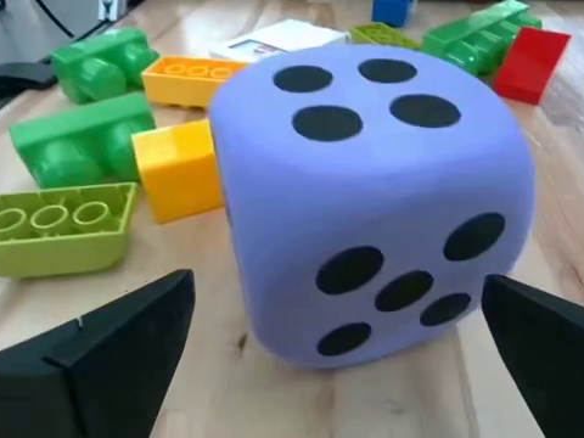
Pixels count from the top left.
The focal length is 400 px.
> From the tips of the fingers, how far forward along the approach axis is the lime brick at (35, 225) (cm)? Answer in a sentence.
The remaining forward travel before the fingers are even with the lime brick at (35, 225) is 4.5 cm.
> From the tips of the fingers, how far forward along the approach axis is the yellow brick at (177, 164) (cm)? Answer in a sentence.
The remaining forward travel before the fingers are even with the yellow brick at (177, 164) is 6.6 cm.
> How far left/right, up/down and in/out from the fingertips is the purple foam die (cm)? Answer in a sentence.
In gripper coordinates, the offset from the fingertips to the purple foam die is 0.3 cm to the right, 3.2 cm up and 1.8 cm back.
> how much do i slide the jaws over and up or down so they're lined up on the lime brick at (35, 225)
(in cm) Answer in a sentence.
For the TCP to aim directly at the lime brick at (35, 225), the required in-plane correction is 11.4 cm to the left and 0.1 cm up.
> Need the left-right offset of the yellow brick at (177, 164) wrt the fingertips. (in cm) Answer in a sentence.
Lining my fingers up with the yellow brick at (177, 164) takes a sideways move of 6.3 cm to the left.
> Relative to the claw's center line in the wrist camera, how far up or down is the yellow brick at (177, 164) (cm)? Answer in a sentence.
On the wrist cam picture, the yellow brick at (177, 164) is away from where the fingers aim, vertically, by 2.0 cm up.
